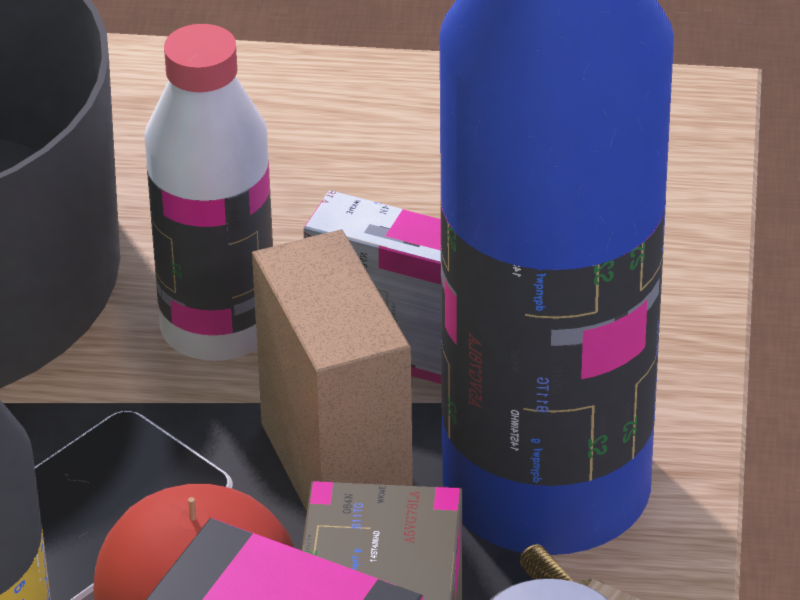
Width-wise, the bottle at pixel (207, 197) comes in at 0.05 metres.
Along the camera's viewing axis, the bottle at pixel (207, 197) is 1.40 metres out.
